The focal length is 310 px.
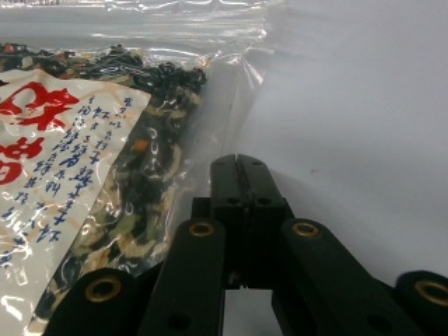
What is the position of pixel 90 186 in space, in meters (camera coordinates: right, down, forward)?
(-0.041, 0.006, 0.091)

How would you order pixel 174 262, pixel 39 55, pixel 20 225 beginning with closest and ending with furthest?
pixel 174 262 → pixel 20 225 → pixel 39 55

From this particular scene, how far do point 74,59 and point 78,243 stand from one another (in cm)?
7.8

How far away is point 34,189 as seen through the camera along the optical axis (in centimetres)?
9.0

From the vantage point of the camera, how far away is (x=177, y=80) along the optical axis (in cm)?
10.3

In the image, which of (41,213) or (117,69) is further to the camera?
(117,69)

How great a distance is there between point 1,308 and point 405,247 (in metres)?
0.116

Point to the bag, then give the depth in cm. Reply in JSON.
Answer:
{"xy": [49, 189], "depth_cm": 9.0}

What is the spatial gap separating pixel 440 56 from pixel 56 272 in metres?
0.164

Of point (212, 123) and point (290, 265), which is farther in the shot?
point (212, 123)

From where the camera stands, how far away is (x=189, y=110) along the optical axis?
100 mm

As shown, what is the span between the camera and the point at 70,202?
8.8cm

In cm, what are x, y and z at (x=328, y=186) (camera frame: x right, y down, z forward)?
(3.7, 0.7, 11.1)

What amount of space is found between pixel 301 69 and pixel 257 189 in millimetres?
81

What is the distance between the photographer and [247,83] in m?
0.125

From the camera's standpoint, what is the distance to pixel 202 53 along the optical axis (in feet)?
0.432

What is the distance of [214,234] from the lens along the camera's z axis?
70mm

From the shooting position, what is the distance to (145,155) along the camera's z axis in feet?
0.282
